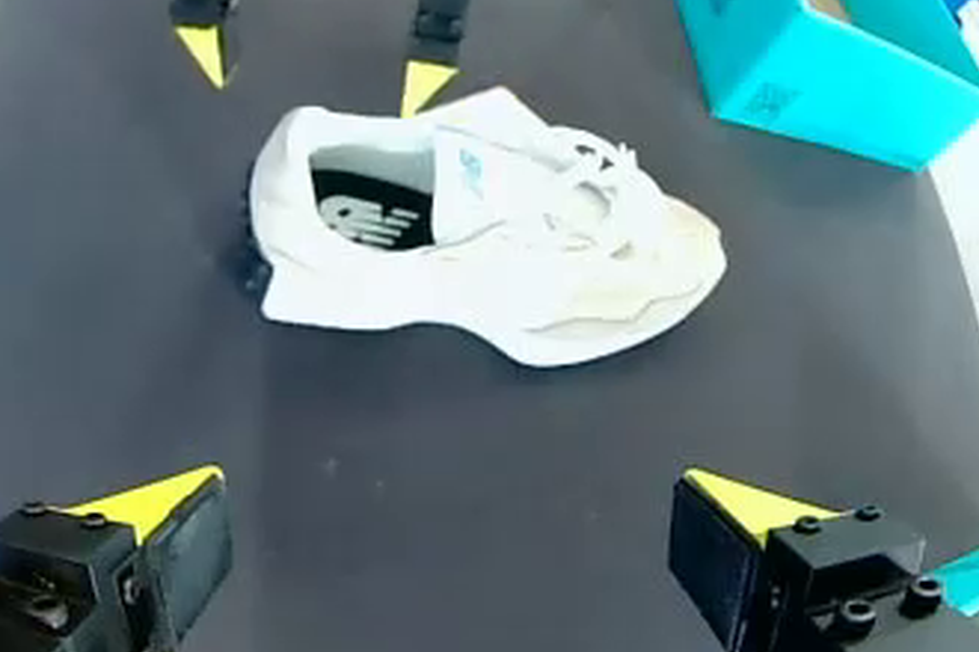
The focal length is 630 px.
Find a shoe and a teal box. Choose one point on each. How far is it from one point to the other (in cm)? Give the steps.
Shoe: pixel (490, 220), depth ≈ 29.9 cm
Teal box: pixel (796, 16), depth ≈ 39.3 cm
Gap across the image ≈ 28.8 cm
Depth gap = 39.3 - 29.9 = 9.4 cm
Total distance = sqrt(gap across the image^2 + depth gap^2) = sqrt(28.8^2 + 9.4^2) = 30.3 cm
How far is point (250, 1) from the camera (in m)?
0.457
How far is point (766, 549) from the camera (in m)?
0.074
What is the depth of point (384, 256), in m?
0.291
